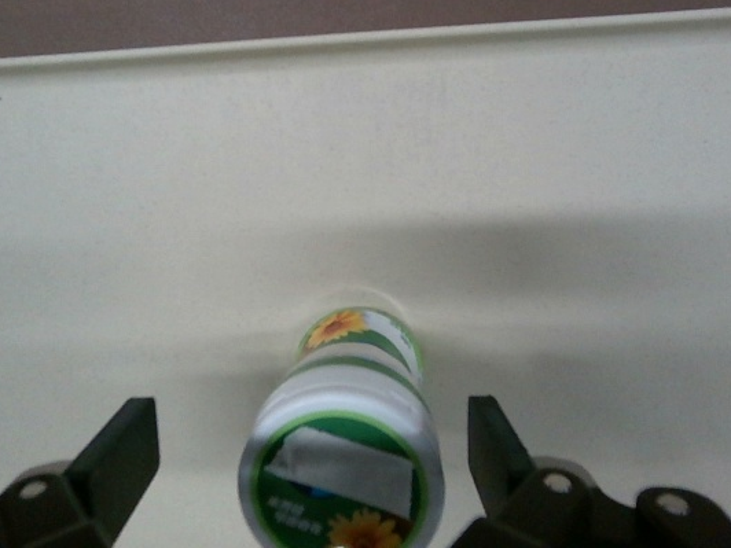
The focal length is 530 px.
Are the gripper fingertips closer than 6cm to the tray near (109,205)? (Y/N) N.
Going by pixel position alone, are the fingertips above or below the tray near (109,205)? Below.
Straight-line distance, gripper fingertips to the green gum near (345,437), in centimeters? ~2.6cm.
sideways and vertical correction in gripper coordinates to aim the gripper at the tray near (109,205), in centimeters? Left by 8.9cm, up by 5.1cm.
